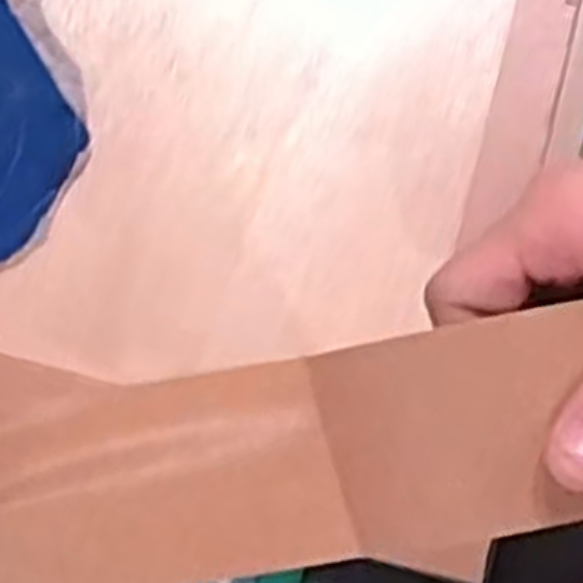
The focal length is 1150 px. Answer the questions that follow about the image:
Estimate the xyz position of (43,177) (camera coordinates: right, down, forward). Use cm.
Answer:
(-12.0, -5.6, 56.5)

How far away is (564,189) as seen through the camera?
0.908 ft

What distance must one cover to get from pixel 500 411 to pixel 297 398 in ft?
0.161

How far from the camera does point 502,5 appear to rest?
0.578 m

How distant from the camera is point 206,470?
0.277m

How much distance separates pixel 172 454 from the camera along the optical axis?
0.275m

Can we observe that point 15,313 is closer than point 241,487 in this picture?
No

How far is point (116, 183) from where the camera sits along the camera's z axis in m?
0.569

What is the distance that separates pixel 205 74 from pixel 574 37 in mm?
189

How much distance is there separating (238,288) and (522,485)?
305 mm

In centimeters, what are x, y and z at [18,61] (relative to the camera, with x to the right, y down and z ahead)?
(-13.5, -11.4, 57.2)

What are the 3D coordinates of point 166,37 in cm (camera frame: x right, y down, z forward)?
(-6.4, -13.0, 58.9)

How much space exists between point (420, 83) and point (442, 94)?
13 mm

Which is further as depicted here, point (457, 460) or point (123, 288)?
point (123, 288)

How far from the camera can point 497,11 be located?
577mm

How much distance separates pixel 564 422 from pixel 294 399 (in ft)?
0.213

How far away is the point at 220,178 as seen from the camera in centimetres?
57.0

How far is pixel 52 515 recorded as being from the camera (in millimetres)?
267

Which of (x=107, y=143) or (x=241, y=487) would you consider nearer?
(x=241, y=487)

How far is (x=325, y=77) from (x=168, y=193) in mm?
99

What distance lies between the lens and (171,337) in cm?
55.1
